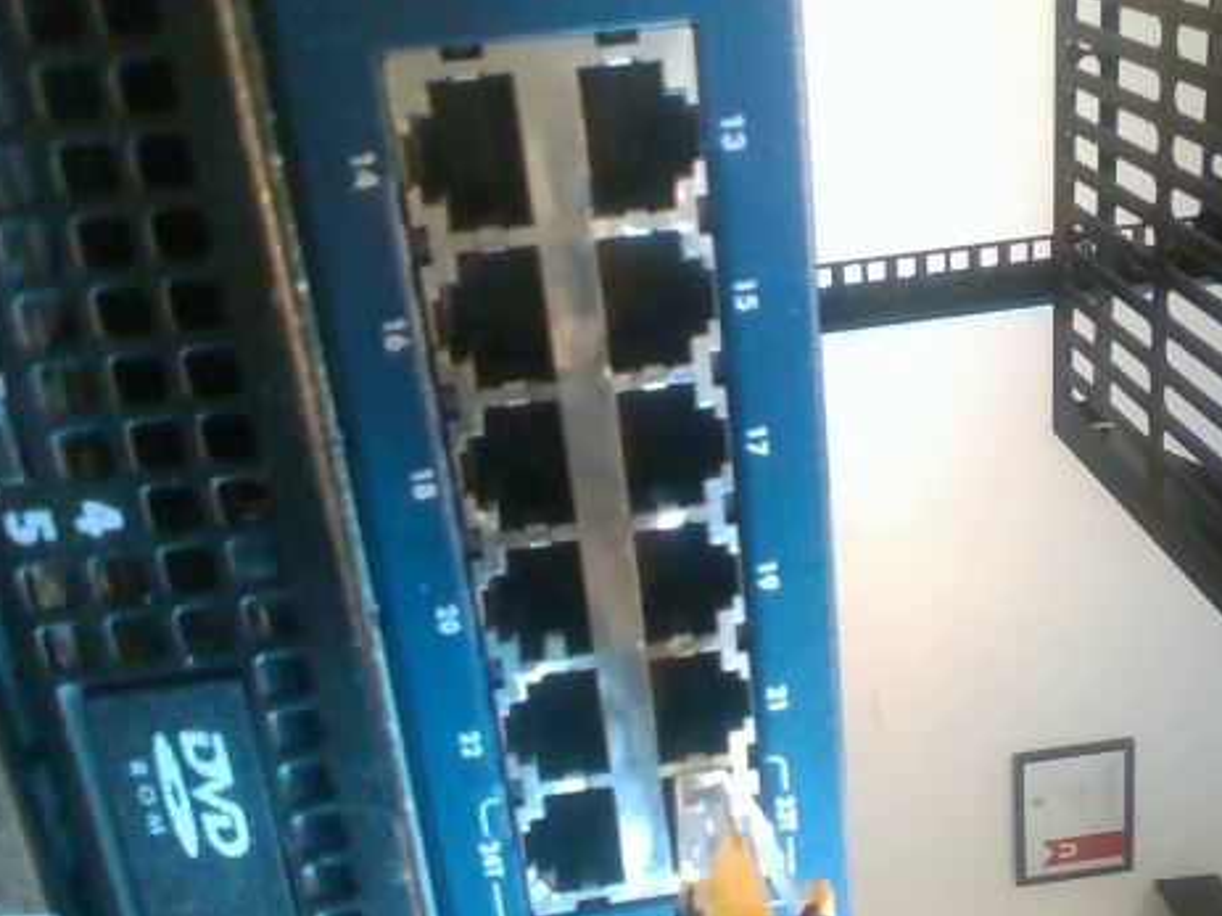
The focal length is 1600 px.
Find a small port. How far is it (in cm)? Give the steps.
Location: (645, 130)
Endpoints: (634, 62), (650, 209)
Apparent span = sqrt((650 - 634)^2 + (209 - 62)^2) = 148 px
Actual span: about 1.2 cm
Depth = focal length * actual span / apparent span = 1600 * 1.2 / 148 = 13.0 cm
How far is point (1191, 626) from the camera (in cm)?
360.9
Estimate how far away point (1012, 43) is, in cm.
275.3
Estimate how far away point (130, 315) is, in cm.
12.8
